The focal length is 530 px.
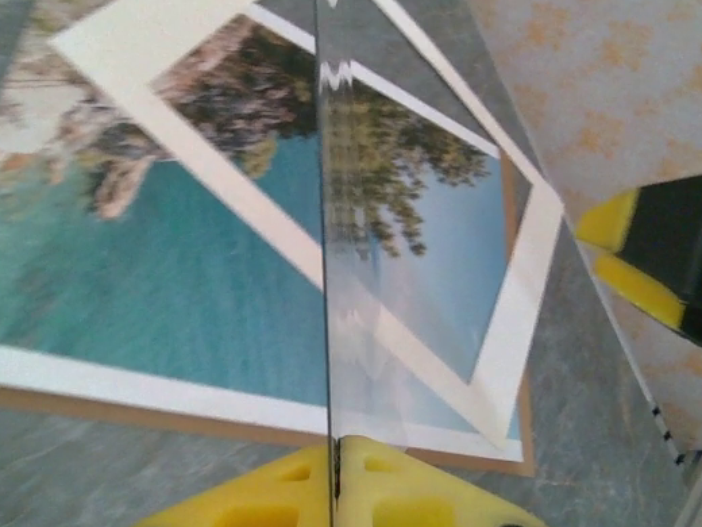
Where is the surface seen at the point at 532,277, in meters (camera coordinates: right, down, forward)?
(0.170, 0.013, 0.502)

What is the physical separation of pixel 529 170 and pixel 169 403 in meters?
0.437

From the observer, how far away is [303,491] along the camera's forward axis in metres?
0.071

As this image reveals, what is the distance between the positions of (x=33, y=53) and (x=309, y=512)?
0.309m

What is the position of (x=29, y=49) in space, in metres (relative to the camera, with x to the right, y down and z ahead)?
(-0.174, -0.116, 0.281)

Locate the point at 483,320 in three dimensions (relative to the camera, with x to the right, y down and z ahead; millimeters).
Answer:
(109, 47, 439)

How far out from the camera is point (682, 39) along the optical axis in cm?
53.3

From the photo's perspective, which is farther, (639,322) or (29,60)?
(639,322)

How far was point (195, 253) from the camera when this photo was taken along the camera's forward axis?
302 mm

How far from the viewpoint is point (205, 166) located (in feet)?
1.065

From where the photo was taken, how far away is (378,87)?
451 millimetres

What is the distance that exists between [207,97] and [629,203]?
25.6 centimetres

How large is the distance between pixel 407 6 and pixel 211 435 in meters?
0.437

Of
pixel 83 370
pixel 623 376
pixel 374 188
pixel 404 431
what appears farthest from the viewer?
pixel 623 376

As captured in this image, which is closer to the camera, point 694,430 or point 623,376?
point 623,376

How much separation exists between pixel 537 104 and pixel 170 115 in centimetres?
48.3

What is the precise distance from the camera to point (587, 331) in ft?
1.747

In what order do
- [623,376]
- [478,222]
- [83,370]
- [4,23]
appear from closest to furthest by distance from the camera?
[83,370]
[4,23]
[478,222]
[623,376]

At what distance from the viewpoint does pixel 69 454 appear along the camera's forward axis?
0.775 ft

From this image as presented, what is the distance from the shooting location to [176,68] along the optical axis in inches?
13.17

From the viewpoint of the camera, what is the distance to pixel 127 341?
26.5 centimetres

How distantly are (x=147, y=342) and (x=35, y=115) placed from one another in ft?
0.434

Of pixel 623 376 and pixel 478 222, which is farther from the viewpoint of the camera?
pixel 623 376
